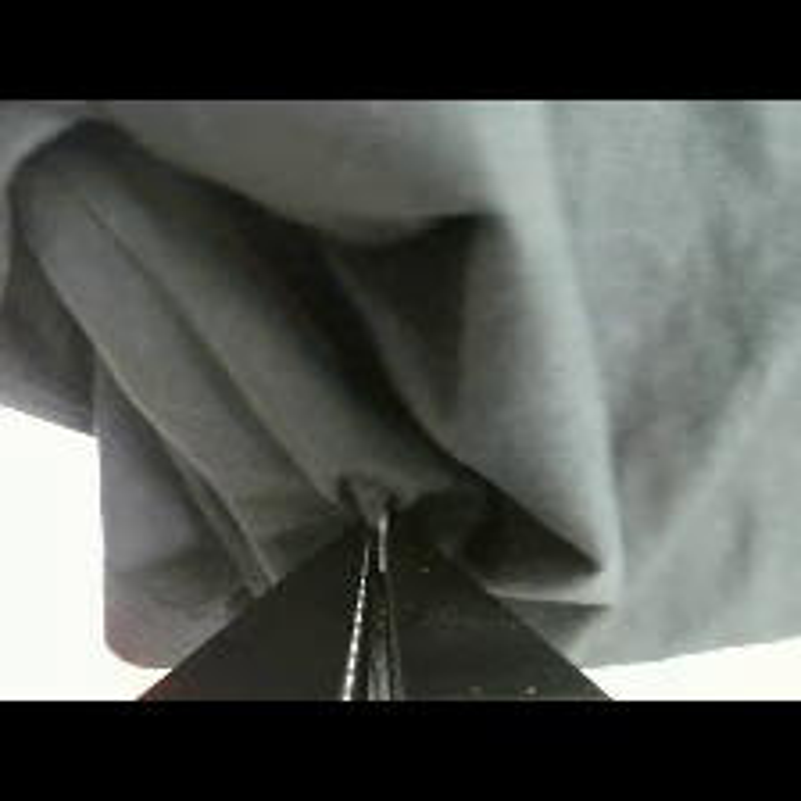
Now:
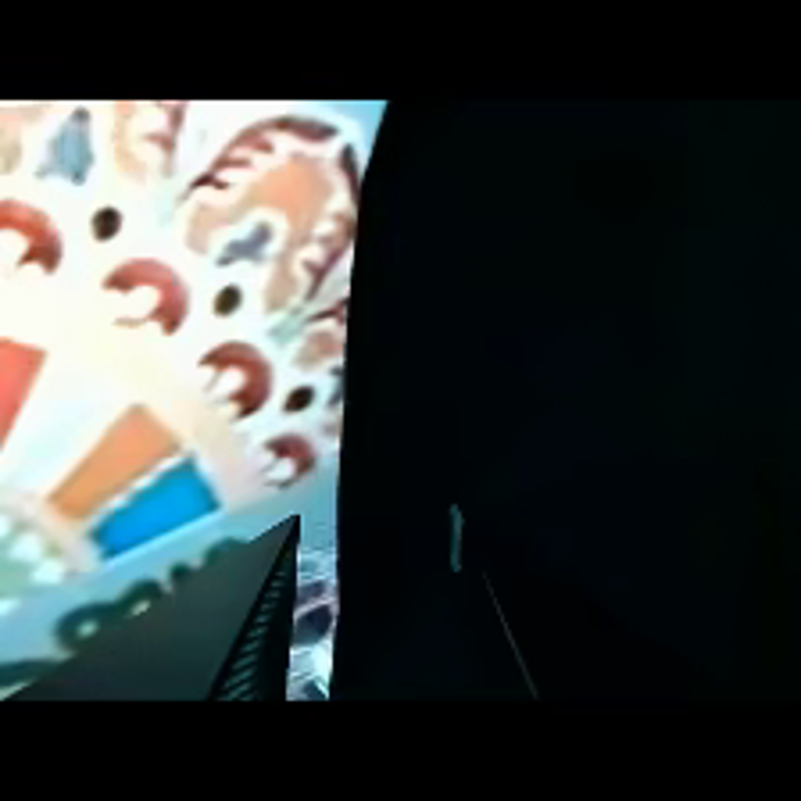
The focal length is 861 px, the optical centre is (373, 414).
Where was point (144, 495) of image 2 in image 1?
out of view
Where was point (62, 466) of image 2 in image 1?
out of view
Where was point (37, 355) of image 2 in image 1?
out of view
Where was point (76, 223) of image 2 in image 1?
out of view
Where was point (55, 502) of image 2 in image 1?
out of view
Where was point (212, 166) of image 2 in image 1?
out of view
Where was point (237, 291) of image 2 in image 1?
out of view
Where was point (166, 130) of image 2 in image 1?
out of view
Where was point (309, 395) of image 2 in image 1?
out of view
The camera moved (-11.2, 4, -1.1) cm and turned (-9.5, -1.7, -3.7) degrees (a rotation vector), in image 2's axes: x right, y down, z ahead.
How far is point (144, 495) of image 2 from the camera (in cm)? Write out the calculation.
In image 1: out of view, so can't triangulate
Estimated depth ~ 21.0 cm
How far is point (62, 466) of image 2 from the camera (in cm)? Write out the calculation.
In image 1: out of view, so can't triangulate
Estimated depth ~ 20.1 cm
